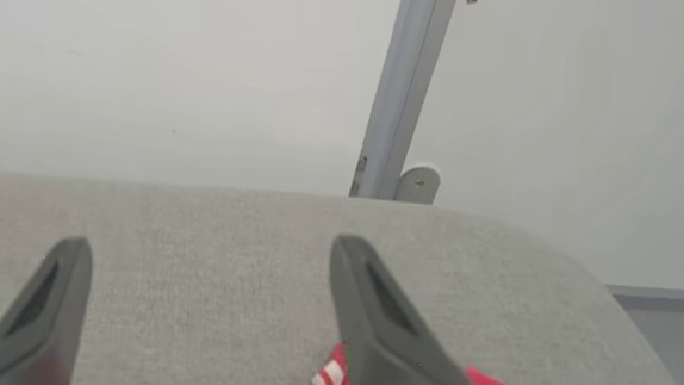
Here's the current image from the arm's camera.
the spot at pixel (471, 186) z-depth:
72.8 cm.
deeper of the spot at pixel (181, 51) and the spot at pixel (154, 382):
The spot at pixel (181, 51).
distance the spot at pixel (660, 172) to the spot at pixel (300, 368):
63.3 cm.
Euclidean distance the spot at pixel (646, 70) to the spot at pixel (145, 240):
57.2 cm.
